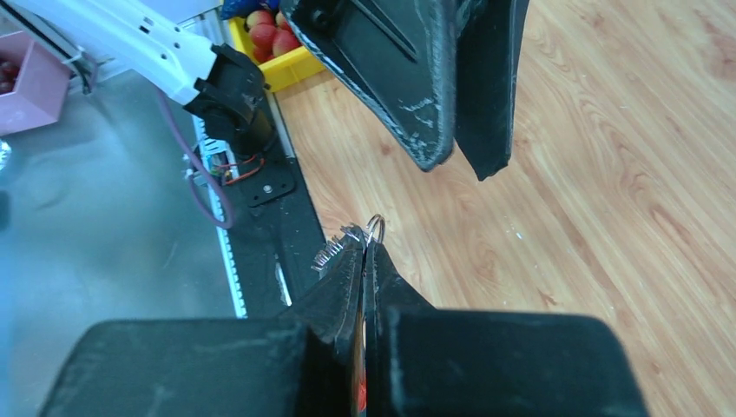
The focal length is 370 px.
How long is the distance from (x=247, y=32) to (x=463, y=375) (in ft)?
2.097

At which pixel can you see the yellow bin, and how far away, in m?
(286,74), 0.540 m

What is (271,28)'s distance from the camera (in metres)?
0.526

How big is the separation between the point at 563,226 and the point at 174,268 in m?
0.484

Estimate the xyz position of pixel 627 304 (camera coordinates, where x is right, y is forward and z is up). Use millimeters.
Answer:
(273, 383, -102)

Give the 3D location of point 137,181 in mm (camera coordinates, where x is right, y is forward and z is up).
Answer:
(-336, 547, 37)

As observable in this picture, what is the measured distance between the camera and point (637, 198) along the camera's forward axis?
420mm

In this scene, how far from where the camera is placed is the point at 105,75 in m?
0.646

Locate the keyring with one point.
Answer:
(381, 228)

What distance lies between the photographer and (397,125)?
0.410 feet

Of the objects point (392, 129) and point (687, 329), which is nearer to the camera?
point (392, 129)

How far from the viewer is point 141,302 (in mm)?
474

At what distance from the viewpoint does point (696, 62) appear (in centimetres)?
46.9

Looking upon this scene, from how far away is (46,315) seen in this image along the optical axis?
49.0 centimetres

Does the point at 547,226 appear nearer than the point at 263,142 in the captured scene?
Yes

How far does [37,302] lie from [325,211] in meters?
0.413

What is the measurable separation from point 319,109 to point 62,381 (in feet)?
1.755

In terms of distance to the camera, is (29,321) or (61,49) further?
(61,49)

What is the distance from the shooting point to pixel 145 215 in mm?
523
